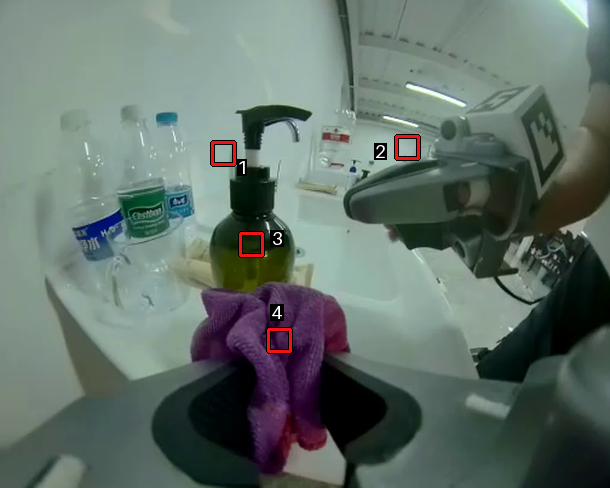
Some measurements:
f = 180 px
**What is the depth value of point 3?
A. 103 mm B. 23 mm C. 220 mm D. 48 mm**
A.

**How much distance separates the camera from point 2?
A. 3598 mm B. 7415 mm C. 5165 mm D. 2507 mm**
C.

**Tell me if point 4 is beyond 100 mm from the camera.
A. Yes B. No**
B.

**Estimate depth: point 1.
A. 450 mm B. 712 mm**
A.

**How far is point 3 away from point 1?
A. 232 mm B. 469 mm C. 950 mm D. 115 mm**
B.

